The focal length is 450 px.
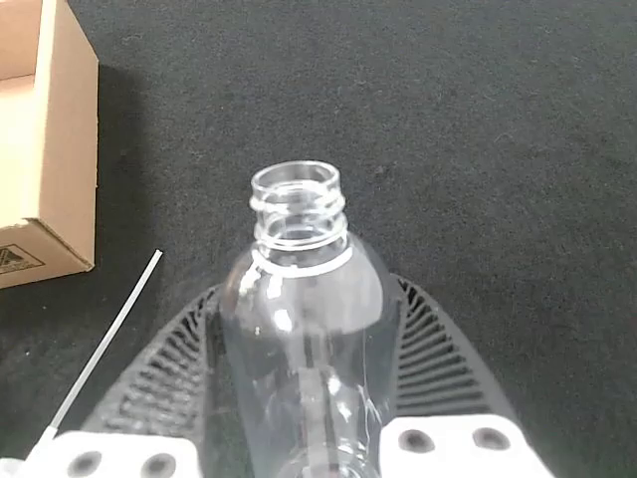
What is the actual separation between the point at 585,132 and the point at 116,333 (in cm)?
26.3

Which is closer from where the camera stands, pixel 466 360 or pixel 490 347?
pixel 466 360

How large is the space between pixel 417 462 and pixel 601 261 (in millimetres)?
185

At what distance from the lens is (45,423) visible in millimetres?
194

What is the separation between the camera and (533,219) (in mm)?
226

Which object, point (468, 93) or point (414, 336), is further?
point (468, 93)

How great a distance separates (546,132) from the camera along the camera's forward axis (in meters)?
0.249

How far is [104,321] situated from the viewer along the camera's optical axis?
21.3 cm

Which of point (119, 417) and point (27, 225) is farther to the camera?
point (27, 225)

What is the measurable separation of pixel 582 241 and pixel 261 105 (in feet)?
0.614

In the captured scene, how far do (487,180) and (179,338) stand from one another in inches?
7.34

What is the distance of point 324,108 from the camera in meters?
0.266

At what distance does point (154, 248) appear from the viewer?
0.229 m

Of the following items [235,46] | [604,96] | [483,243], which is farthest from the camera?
[235,46]

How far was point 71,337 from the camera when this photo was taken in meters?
0.211

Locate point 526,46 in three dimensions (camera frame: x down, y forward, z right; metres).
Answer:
(-0.115, 0.281, 0.132)

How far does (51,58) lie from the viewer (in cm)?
21.7

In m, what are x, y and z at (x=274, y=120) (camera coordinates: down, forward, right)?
(-0.065, 0.264, -0.023)

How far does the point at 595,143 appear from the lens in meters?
0.245

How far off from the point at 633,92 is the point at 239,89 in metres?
0.230

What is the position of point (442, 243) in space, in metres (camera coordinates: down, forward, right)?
(0.005, 0.222, 0.064)

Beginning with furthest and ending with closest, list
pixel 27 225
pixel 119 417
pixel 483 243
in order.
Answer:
pixel 483 243 > pixel 27 225 > pixel 119 417

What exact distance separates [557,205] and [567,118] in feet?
0.194
